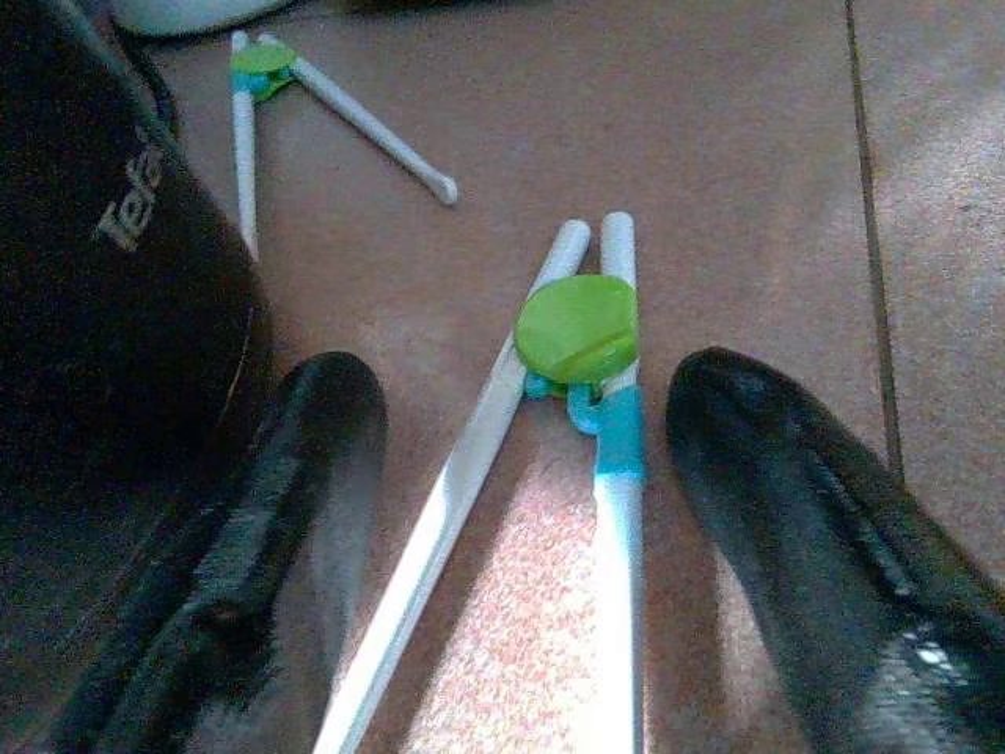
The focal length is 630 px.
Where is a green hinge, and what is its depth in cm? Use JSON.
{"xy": [577, 329], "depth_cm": 10.7}
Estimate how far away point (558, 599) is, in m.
0.094
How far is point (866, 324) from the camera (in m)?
0.110
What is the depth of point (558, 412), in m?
0.112
